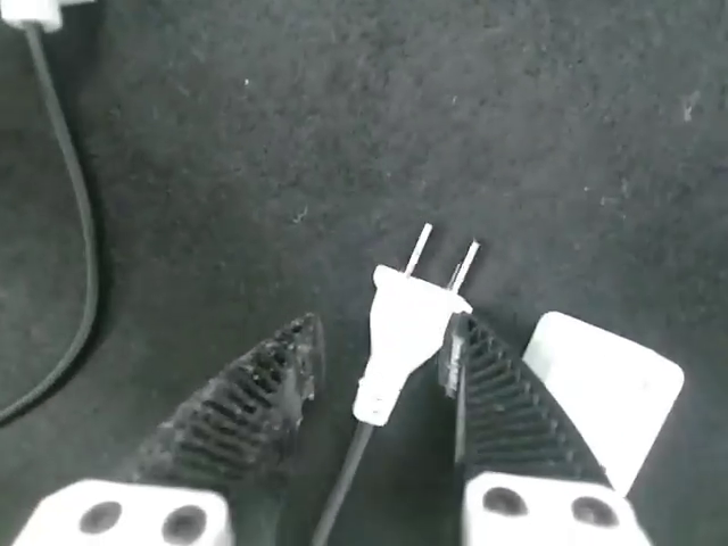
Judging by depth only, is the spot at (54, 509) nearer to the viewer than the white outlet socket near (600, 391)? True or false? true
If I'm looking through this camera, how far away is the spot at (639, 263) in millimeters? By my estimate, the spot at (639, 263) is 133 millimetres from the camera.
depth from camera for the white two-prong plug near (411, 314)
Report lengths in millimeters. Measured from the camera, the white two-prong plug near (411, 314) is 134 millimetres away.
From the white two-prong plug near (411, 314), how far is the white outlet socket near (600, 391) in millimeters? Straight-line distance, the white two-prong plug near (411, 314) to the white outlet socket near (600, 391): 48 millimetres.
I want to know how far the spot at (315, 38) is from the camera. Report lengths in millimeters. The spot at (315, 38) has a depth from the camera of 125 millimetres.
